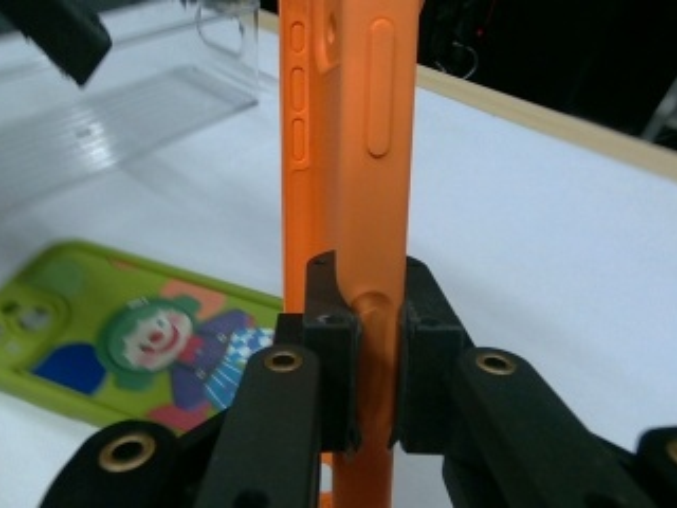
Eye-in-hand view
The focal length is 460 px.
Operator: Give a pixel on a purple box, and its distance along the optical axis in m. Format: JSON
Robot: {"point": null, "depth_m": null}
